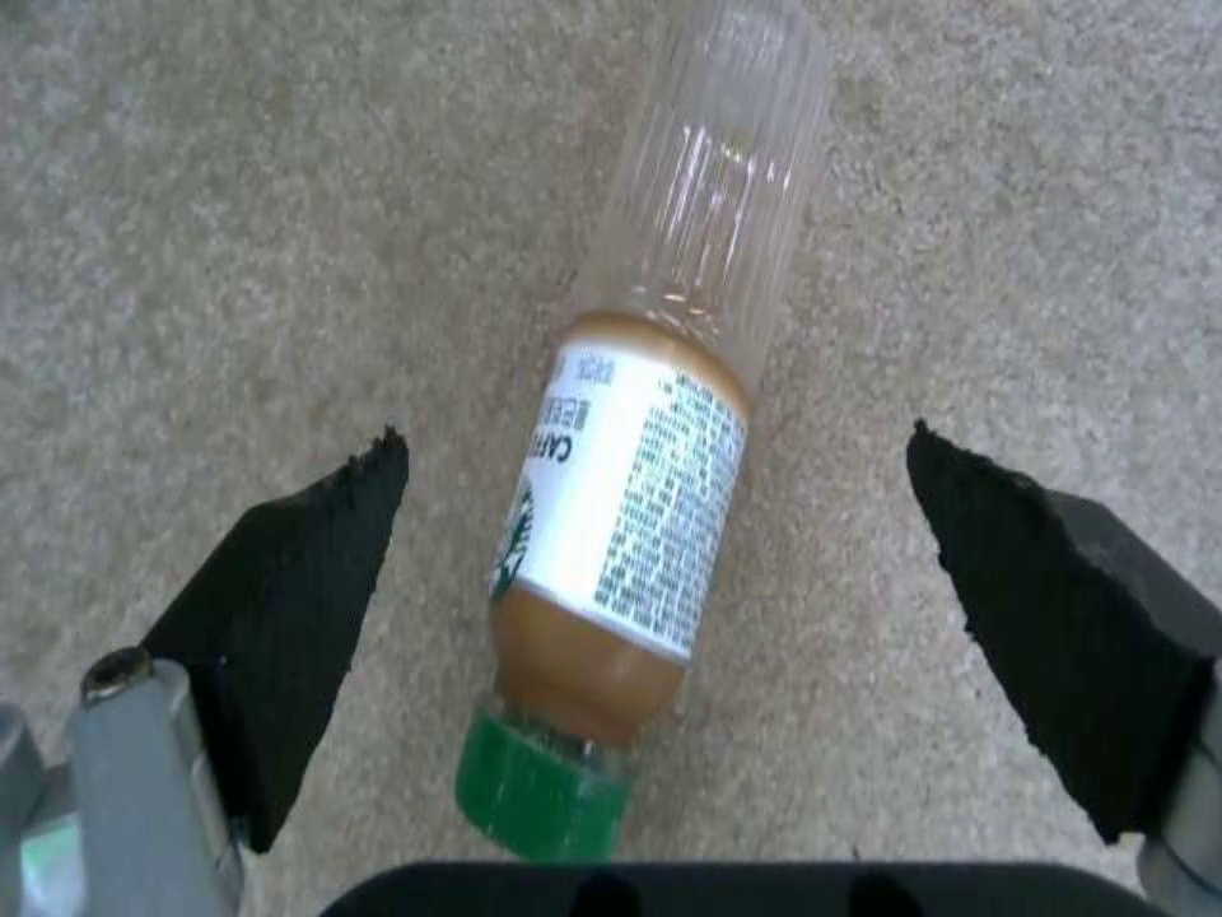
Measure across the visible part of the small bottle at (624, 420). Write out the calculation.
Real size ≈ 4.9 cm
Endpoints: (543, 399), (741, 450)
Apparent size = √((741 - 543)² + (450 - 399)²) = 204 px
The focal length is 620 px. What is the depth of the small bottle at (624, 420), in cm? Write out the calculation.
Distance from the camera = focal length × real size / apparent size = 620 × 4.9 / 204 = 14.9 cm
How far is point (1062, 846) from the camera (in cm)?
15.8
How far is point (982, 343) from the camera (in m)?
0.18
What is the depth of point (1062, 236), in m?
0.18
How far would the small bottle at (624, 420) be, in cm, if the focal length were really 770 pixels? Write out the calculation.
Distance from the camera = focal length × real size / apparent size = 770 × 4.9 / 204 = 18.5 cm
